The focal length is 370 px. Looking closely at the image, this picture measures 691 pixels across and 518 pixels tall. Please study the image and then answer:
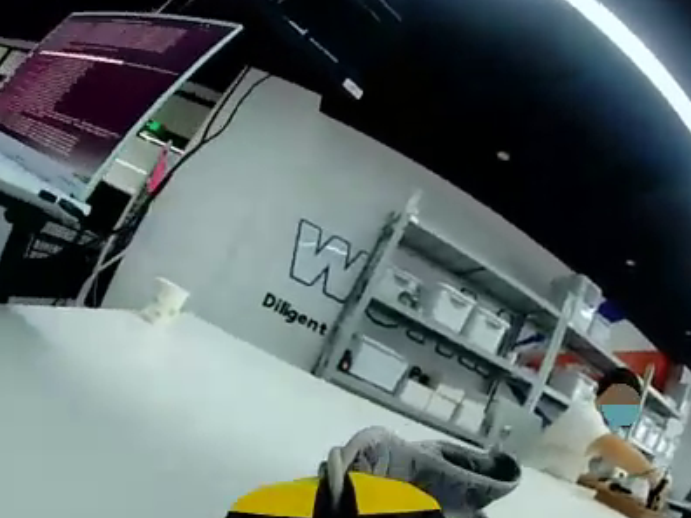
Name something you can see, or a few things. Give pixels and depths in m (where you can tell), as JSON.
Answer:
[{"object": "tilted monitor", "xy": [105, 81], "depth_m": 0.297}, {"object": "grey towel", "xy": [435, 464]}, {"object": "paper cup", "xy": [166, 299], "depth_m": 0.612}]

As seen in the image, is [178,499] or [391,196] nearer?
[178,499]

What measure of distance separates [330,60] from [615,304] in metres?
4.513

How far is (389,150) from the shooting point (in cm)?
313.3

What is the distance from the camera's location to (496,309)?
10.198 ft

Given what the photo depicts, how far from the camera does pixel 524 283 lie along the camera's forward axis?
321.0 cm

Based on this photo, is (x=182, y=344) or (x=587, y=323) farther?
(x=587, y=323)

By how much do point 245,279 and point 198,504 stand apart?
2.620 metres

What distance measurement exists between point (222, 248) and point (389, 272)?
1238 millimetres

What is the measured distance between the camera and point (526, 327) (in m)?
3.103

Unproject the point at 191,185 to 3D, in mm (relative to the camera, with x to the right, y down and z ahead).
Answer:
(-1158, -587, 2609)

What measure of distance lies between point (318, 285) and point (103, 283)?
1.658 meters

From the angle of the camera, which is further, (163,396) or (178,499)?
(163,396)

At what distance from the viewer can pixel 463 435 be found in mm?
2387

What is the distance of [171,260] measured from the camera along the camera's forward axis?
99.44 inches

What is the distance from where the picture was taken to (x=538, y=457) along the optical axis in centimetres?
132.0

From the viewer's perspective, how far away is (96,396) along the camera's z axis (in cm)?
22.7

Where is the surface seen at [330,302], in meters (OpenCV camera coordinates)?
(-0.114, 0.334, 2.830)
